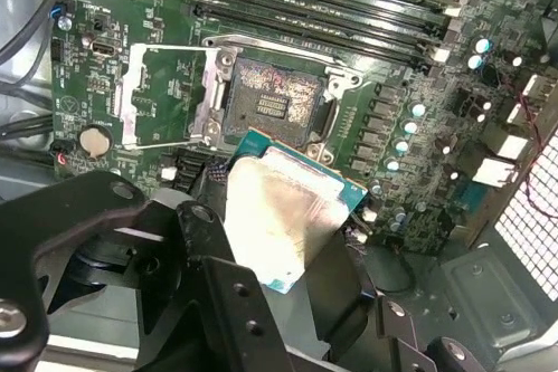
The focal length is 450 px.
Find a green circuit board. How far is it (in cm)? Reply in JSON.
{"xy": [142, 46], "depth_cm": 23.1}
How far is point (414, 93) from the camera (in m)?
0.285
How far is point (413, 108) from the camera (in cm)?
28.3
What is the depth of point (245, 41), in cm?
26.7
